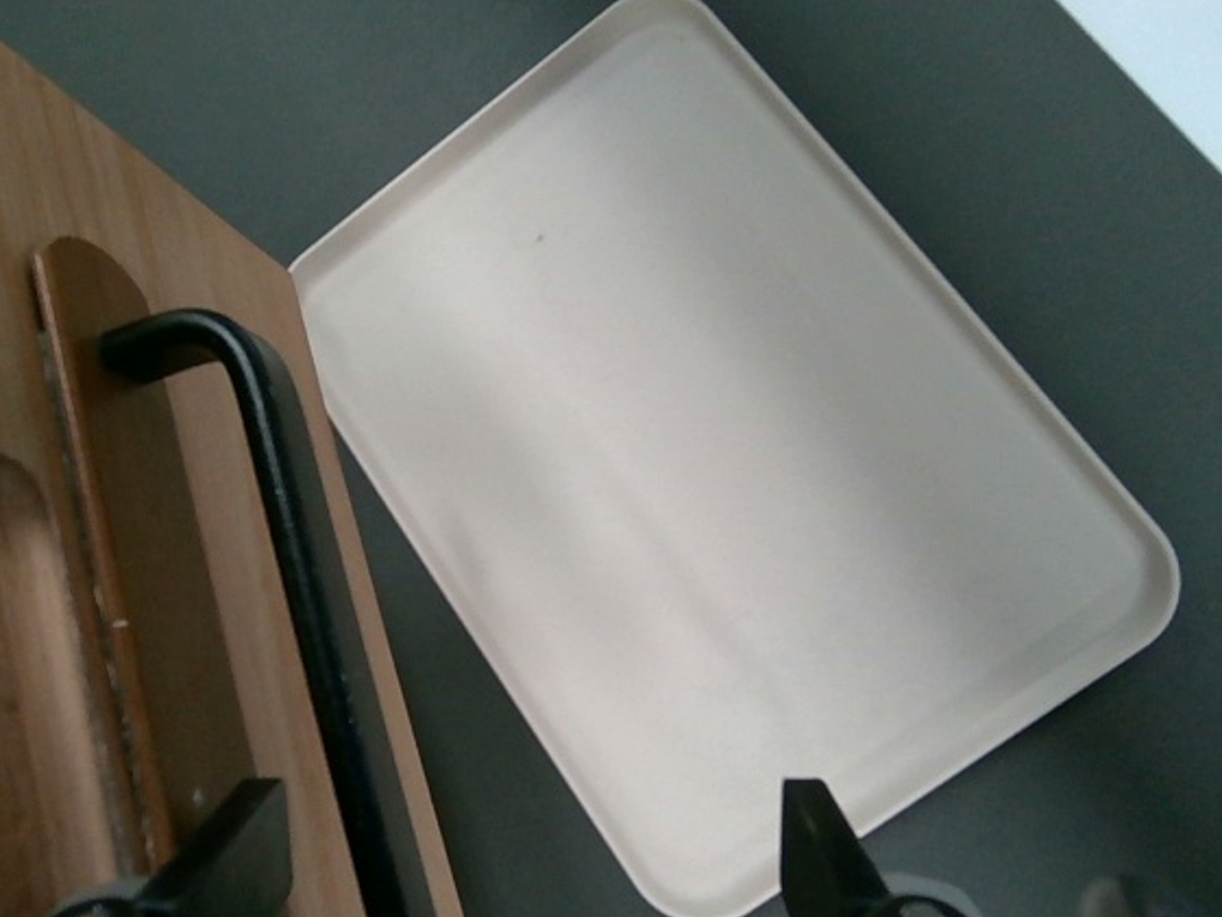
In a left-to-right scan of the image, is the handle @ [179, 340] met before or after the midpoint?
Before
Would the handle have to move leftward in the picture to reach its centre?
No
